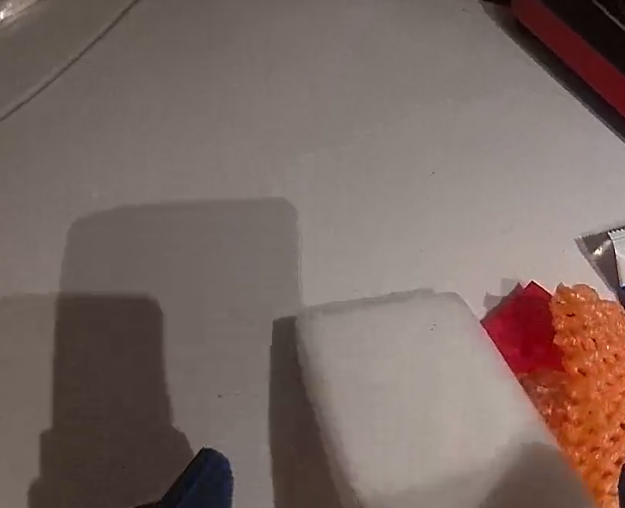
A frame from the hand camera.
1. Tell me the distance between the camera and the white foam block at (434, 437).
The depth is 116 mm.
